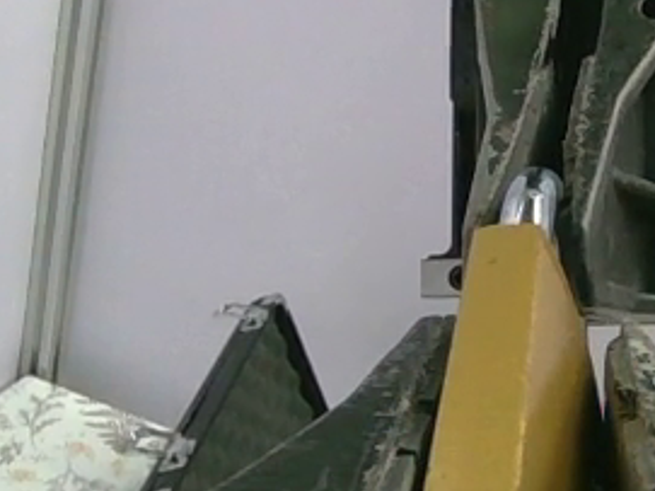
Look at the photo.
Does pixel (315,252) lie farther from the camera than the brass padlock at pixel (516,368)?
Yep.
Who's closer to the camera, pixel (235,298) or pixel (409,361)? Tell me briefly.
Pixel (235,298) and pixel (409,361) differ in depth, and the closer of them is pixel (409,361).
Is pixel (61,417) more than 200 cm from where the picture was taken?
Nope.
